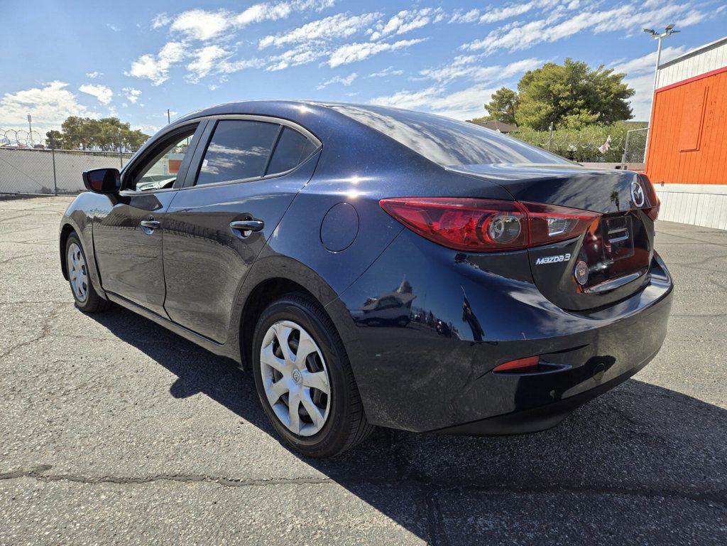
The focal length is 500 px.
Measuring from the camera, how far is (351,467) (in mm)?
2186

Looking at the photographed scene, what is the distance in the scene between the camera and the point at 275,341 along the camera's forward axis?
227 centimetres

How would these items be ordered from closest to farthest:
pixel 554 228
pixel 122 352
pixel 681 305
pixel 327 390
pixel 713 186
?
pixel 554 228 < pixel 327 390 < pixel 122 352 < pixel 681 305 < pixel 713 186

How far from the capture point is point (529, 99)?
51.2 m

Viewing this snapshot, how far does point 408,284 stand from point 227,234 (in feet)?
3.63

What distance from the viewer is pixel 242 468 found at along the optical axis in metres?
2.15

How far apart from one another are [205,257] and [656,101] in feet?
54.7

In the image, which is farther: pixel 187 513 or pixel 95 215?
pixel 95 215

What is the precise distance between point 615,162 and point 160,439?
3774 centimetres

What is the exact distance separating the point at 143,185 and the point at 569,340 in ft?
10.3

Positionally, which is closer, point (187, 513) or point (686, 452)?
point (187, 513)

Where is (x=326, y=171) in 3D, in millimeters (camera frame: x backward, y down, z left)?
(-2135, -433, 157)

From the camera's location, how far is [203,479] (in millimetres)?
2078

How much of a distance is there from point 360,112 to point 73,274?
3252 mm

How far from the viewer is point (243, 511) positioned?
6.20 ft

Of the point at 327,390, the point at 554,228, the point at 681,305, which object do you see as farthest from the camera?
the point at 681,305

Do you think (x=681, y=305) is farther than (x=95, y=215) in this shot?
Yes

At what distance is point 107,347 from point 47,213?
10.9m

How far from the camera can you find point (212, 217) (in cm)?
253

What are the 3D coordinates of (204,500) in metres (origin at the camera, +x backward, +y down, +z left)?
(-1.95, 0.89, 0.62)

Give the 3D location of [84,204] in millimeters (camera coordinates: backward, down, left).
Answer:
(-3936, -541, 2200)

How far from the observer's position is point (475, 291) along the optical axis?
1.63 metres

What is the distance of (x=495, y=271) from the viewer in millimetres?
1654
